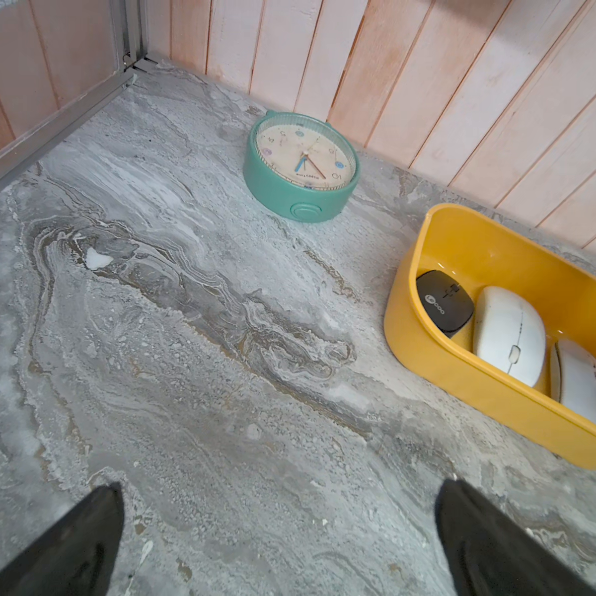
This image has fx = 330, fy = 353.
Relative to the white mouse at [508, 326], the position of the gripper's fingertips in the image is lower.
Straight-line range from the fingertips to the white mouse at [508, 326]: 11.1 inches.
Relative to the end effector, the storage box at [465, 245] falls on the right.
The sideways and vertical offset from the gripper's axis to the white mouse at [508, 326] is 7.9 inches to the right and 2.3 inches down.
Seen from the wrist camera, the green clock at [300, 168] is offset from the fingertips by 0.8 inches to the right.
